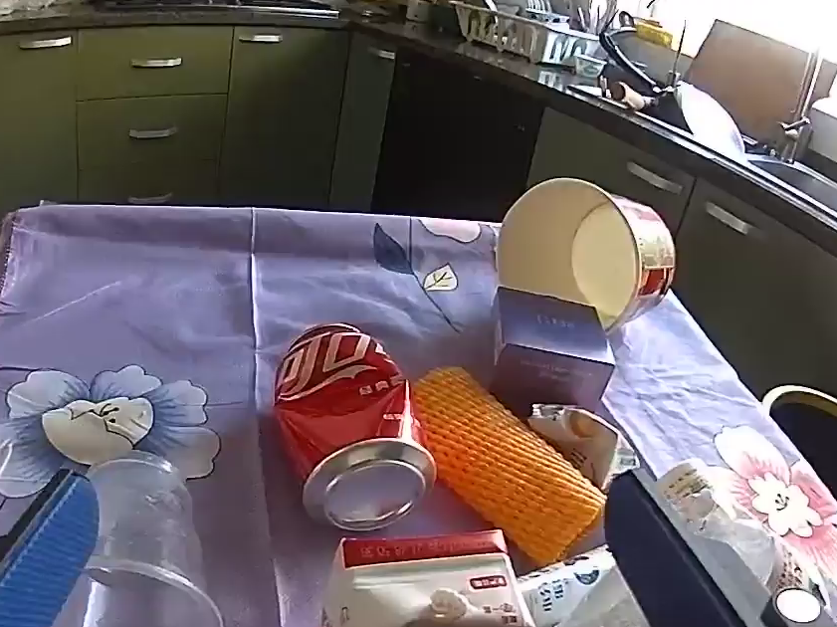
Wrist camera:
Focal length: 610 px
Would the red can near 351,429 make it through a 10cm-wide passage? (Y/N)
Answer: Y
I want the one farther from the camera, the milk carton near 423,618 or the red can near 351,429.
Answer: The red can, it's more distant.
